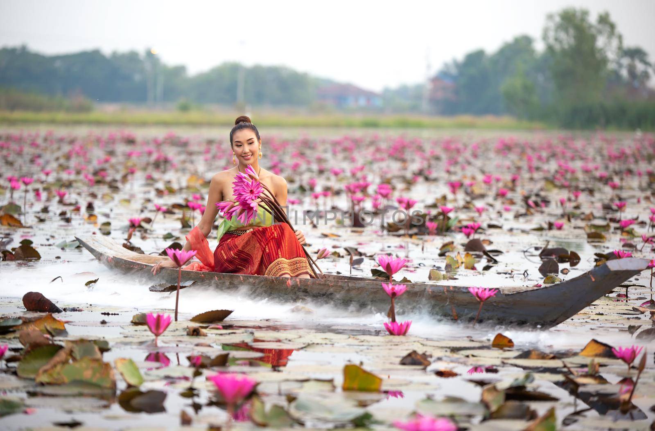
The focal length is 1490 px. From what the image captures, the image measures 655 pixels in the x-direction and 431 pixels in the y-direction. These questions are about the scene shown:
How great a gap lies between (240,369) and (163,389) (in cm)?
46

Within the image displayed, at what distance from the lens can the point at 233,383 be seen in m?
4.08

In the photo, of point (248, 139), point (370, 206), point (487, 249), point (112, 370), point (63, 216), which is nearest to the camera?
point (112, 370)

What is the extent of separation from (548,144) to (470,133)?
85.2 feet

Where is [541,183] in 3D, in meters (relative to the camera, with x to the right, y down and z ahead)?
(3.50, -0.52, 24.23)

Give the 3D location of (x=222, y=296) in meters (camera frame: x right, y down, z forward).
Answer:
(-0.58, 0.45, 8.19)

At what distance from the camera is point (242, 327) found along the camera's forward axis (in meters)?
7.12

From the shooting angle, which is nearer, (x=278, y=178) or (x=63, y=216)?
(x=278, y=178)

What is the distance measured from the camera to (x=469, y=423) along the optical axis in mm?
4527

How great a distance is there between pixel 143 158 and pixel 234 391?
28038 millimetres

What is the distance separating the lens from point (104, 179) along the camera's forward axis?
2150 cm

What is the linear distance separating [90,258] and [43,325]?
4.59 metres

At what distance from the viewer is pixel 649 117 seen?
78687 mm

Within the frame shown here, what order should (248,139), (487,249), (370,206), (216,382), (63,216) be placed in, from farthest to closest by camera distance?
(370,206)
(63,216)
(487,249)
(248,139)
(216,382)

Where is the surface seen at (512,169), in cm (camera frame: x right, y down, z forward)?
(368, -91, 2947)

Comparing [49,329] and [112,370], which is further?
[49,329]

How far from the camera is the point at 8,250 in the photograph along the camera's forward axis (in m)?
10.8

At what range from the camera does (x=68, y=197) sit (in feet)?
59.8

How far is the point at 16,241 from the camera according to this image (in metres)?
12.0

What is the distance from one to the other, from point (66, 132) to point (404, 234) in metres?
36.9

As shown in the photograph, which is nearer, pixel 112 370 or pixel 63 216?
pixel 112 370

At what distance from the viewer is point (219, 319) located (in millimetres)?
7242

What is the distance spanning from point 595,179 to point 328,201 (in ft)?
21.7
